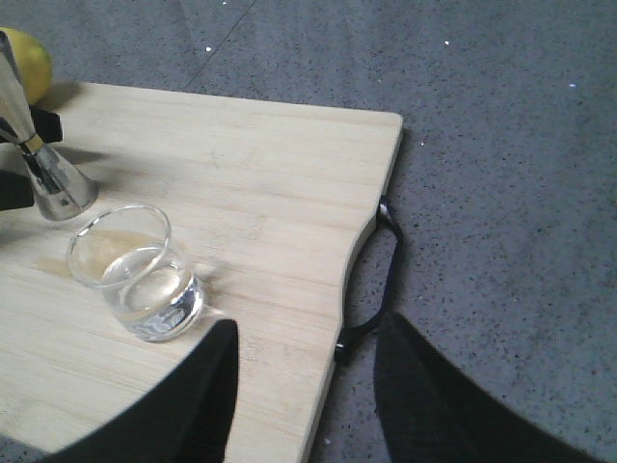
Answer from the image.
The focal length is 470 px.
Looking at this frame, how far are the fingertips from the jigger seen at (63, 192)?
A: 25.5 cm B: 45.7 cm C: 81.8 cm
-> A
Which way is the lemon seen at (33, 60) from the hand, and how far along each of the hand's axes?
A: right: 21.8 cm / up: 5.8 cm / forward: 30.4 cm B: right: 21.8 cm / down: 5.8 cm / forward: 30.4 cm C: left: 21.8 cm / up: 5.8 cm / forward: 30.4 cm D: left: 21.8 cm / down: 5.8 cm / forward: 30.4 cm
-> C
